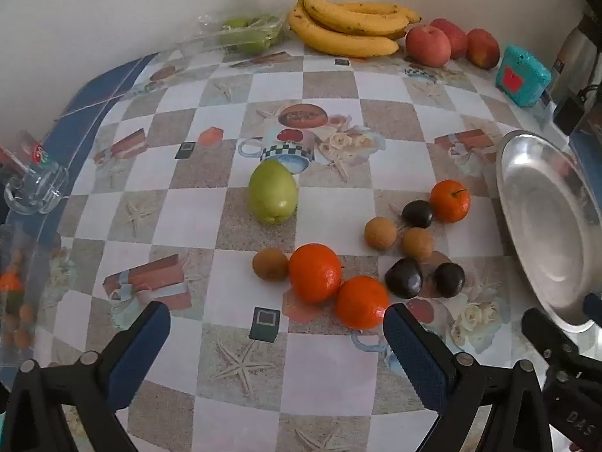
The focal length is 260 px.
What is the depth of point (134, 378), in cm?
6.7
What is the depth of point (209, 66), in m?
0.346
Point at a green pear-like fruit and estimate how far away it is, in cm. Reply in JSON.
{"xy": [273, 189], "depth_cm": 18.9}
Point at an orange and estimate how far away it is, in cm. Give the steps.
Position in the image: (315, 268)
Edges: (314, 243), (314, 303)
Apparent size = 303 − 243 = 60 px
True size ≈ 3.9 cm
Distance = focal length × true size / apparent size = 260 × 3.9 / 60 = 16.9 cm
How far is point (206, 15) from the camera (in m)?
0.358
